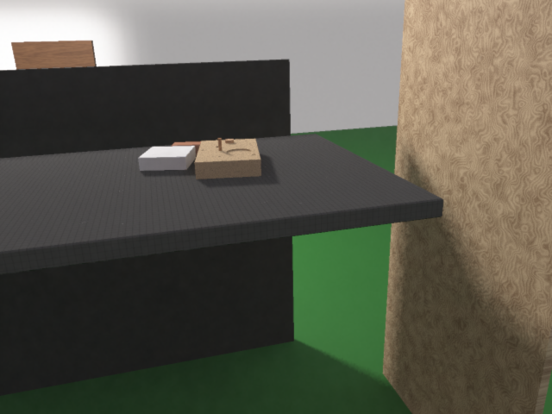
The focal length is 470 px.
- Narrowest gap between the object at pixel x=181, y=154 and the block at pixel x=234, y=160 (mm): 12 mm
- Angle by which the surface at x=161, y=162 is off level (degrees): 90 deg
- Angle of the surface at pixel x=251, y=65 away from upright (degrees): 0 deg
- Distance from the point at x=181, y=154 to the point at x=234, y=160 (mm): 134 mm
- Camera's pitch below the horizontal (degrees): 19 deg
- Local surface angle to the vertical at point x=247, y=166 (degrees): 0 deg
